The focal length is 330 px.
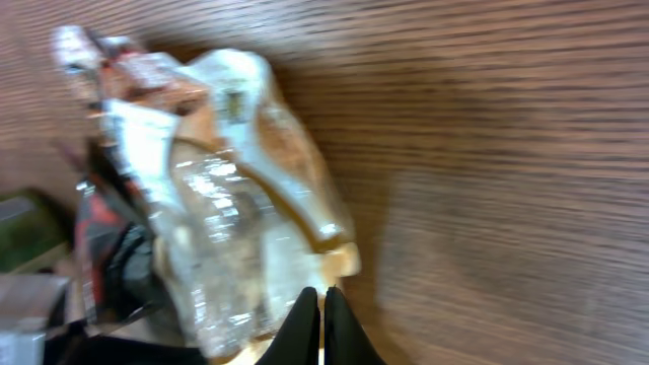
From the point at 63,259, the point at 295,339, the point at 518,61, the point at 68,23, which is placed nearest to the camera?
the point at 295,339

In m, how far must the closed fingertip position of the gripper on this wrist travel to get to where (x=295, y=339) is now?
0.032

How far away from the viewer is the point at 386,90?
113 millimetres

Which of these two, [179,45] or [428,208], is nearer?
[428,208]

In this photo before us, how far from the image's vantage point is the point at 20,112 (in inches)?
8.65

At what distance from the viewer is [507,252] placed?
0.379 ft

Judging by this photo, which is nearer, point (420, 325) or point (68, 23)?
point (420, 325)

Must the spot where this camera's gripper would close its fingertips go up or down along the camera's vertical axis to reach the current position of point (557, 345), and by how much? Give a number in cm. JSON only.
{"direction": "down", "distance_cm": 2.5}

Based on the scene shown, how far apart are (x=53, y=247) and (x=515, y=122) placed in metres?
0.306

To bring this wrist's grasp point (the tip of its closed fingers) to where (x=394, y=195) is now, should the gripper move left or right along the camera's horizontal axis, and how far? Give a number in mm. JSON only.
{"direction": "right", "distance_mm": 28}

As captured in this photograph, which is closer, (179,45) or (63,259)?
(179,45)

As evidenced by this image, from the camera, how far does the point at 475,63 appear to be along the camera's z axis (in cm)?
9.9

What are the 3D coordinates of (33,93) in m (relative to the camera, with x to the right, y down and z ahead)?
(-0.181, -0.055, 0.205)

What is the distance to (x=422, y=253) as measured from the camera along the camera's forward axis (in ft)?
0.427

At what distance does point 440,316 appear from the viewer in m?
0.137

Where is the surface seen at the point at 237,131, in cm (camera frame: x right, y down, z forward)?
(-2.9, -1.8, 11.6)

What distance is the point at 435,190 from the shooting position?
0.118 metres

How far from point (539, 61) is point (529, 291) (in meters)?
0.079

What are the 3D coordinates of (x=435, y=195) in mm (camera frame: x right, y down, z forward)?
(41, 5, 119)

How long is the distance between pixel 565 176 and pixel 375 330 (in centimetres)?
10.3

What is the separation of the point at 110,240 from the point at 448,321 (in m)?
0.193

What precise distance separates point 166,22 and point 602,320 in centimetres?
20.2

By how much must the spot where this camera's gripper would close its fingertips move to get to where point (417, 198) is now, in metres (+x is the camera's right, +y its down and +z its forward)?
(0.036, -0.029, 0.028)

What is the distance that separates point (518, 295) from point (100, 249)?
8.72 inches

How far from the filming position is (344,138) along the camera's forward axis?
126 mm

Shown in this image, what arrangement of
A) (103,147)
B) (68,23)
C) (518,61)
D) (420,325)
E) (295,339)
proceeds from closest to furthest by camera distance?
(295,339) < (518,61) < (420,325) < (68,23) < (103,147)

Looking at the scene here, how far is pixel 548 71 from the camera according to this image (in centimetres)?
9.2
